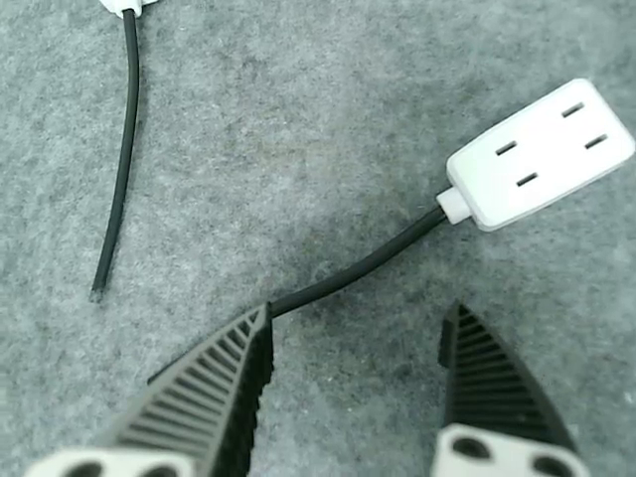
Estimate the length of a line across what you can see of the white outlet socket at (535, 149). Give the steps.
Physical size ≈ 2.8 cm
Opposite edges: (514, 113), (563, 196)
Size in the image = √((563 − 514)² + (196 − 113)²) = 96 px
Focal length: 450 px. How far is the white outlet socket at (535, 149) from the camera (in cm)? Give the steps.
Distance = focal length × physical size / size in the image = 450 × 2.8 / 96 = 13.1 cm
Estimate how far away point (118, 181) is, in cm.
16.6
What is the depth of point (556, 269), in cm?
14.6
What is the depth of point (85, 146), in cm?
17.3
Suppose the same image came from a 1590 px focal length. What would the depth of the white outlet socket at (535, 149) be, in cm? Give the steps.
Distance = focal length × physical size / size in the image = 1590 × 2.8 / 96 = 46.4 cm
